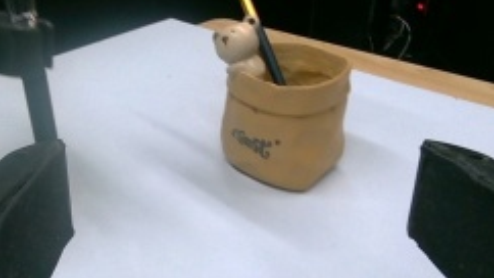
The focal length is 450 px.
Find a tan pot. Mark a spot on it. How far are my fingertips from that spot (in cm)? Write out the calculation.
Where the fingertips would meet: pixel (236, 172), depth ≈ 11.2 cm
Tan pot: pixel (282, 131), depth ≈ 27.0 cm
Ahead = object depth - fingertip depth = 27.0 - 11.2 = 15.8 cm
Right of the fingertips ≈ 4.0 cm
Down from the fingertips ≈ -1.6 cm
Distance = √(ahead² + right² + down²) = √(15.8² + 4.0² + (-1.6)²) = 16.4 cm
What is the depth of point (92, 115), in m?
0.408
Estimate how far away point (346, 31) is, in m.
1.538
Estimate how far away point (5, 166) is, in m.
0.085
